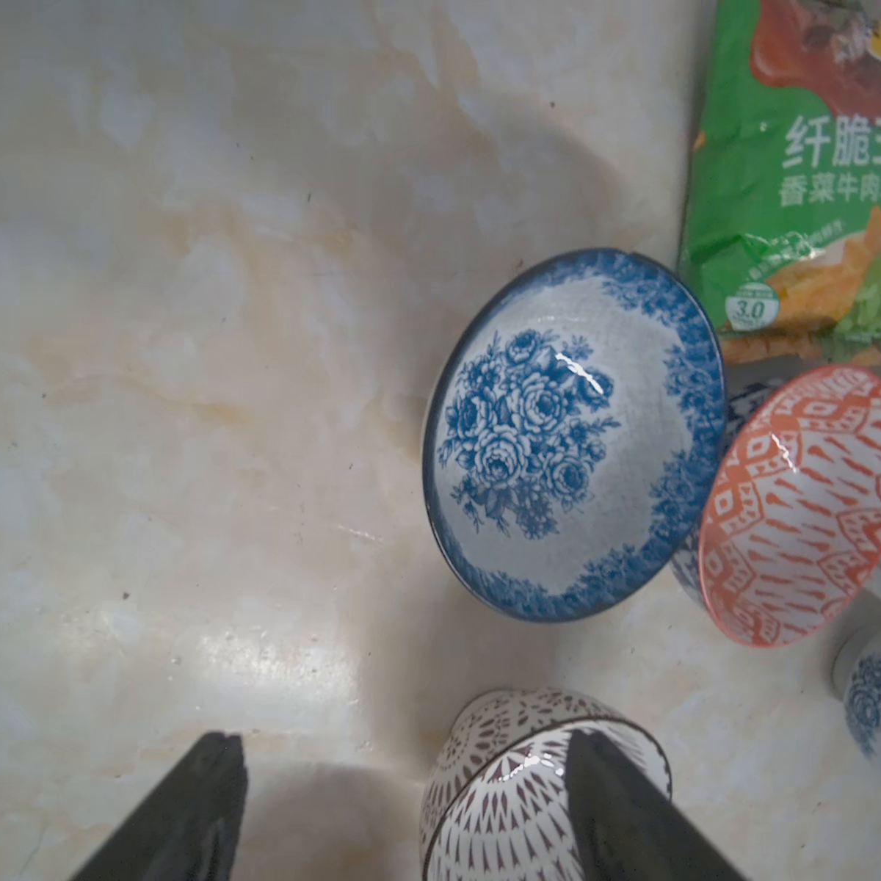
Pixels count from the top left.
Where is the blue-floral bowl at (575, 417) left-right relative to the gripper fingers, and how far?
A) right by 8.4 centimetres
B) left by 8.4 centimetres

A

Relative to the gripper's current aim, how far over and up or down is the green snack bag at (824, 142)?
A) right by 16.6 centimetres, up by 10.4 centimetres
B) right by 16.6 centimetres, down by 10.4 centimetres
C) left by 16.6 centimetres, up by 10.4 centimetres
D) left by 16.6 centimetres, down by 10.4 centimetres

A

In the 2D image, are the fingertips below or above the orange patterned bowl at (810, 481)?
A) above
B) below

B

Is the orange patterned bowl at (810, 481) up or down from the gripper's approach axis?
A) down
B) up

A

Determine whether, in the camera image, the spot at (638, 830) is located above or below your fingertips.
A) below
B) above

A

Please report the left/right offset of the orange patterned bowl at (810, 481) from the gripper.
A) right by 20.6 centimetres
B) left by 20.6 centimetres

A

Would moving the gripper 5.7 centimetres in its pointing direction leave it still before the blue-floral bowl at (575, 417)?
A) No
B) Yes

B

